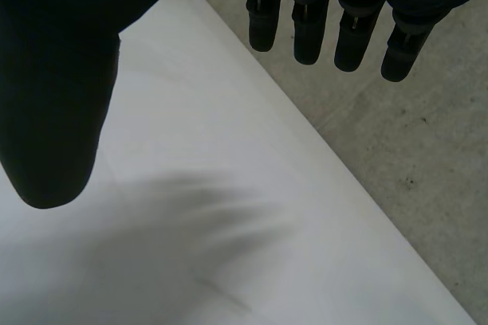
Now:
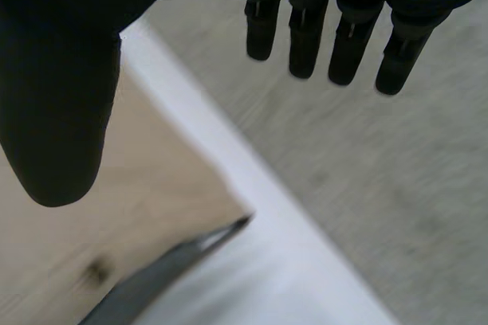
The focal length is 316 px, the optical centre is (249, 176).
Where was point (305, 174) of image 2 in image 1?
[393, 179]
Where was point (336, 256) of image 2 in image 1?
[423, 264]
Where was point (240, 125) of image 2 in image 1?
[323, 126]
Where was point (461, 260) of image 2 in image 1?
out of view
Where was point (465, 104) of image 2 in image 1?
out of view
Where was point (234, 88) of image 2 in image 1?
[320, 89]
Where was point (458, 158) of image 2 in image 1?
out of view
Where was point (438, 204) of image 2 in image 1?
out of view
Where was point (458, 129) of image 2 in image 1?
out of view
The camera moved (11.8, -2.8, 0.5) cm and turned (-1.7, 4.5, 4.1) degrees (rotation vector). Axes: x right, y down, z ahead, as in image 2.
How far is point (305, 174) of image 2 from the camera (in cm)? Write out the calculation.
Match in image 1: (393, 179)
Lens distortion: small
Without the rotation = (393, 179) rotated by (1.7, -4.5, -4.1) degrees = (364, 161)
Parallax in x = 364 - 305 = 59 px
Pixels from centre = 364 - 249 = 115 px
Depth = (focal length · move right - pixels from centre · move ahead) / parallax = (316 · 11.8 - 115 · 0.5) / 59 = (3728.8 - 57.5) / 59 = 3671.3 / 59 = 62.2 cm
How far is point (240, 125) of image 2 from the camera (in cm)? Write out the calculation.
Match in image 1: (323, 126)
Lens distortion: small
Without the rotation = (323, 126) rotated by (1.7, -4.5, -4.1) degrees = (294, 113)
Parallax in x = 294 - 240 = 54 px
Pixels from centre = 294 - 249 = 45 px
Depth = (focal length · move right - pixels from centre · move ahead) / parallax = (316 · 11.8 - 45 · 0.5) / 54 = (3728.8 - 22.5) / 54 = 3706.3 / 54 = 68.6 cm
